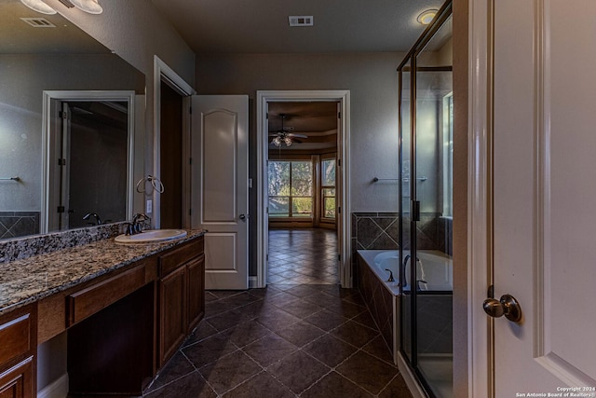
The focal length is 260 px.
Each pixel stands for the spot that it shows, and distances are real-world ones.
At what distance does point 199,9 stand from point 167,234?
6.94ft

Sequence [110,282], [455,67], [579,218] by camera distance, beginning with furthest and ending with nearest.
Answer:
[110,282] > [455,67] > [579,218]

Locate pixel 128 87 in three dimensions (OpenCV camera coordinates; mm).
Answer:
(-1310, -862, 2041)

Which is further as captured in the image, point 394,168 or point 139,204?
point 394,168

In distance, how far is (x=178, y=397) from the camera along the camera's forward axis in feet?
5.12

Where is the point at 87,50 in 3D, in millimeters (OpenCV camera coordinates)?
(-1342, -942, 1685)

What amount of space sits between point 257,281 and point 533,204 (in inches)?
119

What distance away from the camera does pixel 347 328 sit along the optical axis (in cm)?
233

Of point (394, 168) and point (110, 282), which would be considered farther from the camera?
point (394, 168)

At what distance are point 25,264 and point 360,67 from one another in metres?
3.49

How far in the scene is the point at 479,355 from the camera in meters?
0.84

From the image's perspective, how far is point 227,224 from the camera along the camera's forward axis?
3.18m

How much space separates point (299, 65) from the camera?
3.30 metres

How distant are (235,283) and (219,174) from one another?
1.32 meters

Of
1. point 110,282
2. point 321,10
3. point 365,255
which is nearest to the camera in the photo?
point 110,282

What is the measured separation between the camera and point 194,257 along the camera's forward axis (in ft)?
7.03

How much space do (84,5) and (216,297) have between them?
2694 millimetres

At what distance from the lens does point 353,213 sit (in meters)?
3.31

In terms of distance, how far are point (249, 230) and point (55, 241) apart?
1971 millimetres

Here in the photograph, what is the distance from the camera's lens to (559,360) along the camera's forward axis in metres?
0.59

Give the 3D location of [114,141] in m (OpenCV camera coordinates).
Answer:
(-1.35, -0.42, 1.94)

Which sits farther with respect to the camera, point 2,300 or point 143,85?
point 143,85

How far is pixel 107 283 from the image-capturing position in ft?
4.01
